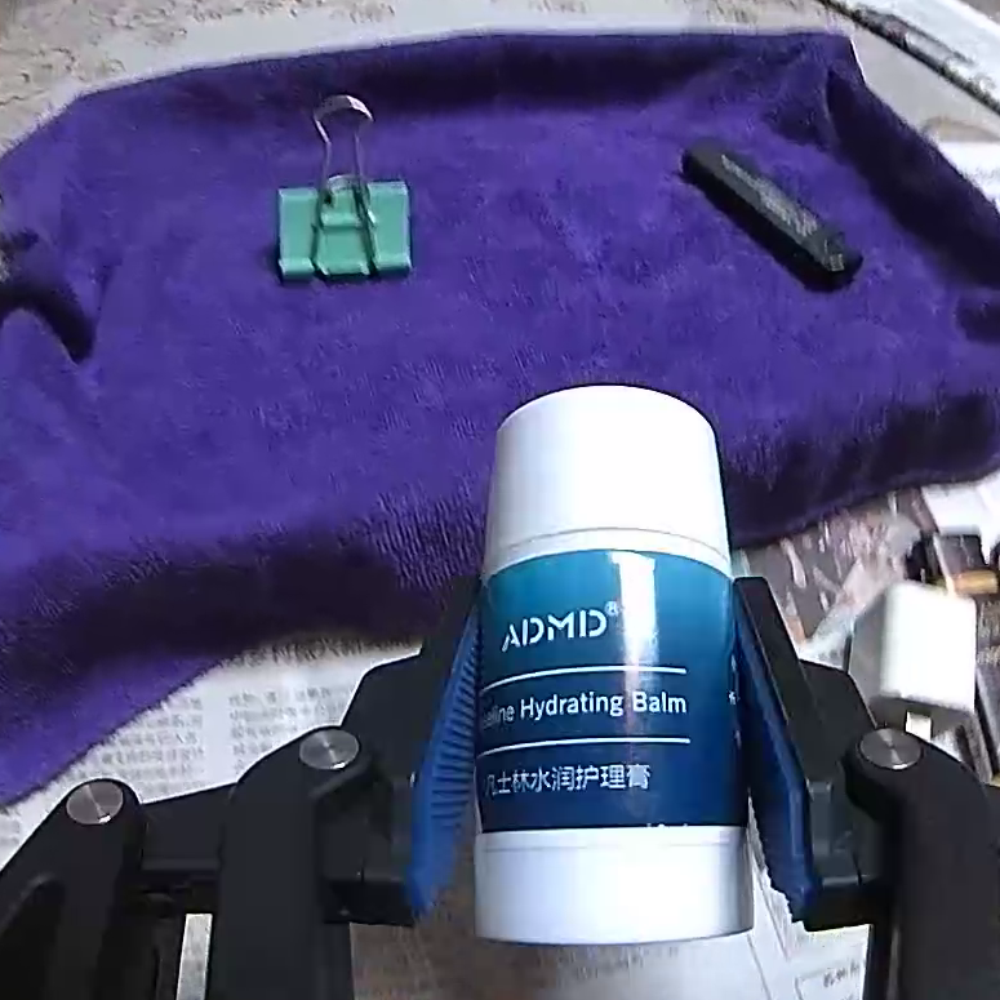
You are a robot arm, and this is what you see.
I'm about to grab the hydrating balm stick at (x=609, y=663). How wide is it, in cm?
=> approx. 3.2 cm
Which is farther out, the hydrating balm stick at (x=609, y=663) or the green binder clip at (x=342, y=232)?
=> the green binder clip
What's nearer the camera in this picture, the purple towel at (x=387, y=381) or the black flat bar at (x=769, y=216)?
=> the purple towel
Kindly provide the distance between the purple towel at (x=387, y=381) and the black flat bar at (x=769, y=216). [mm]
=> approx. 148 mm
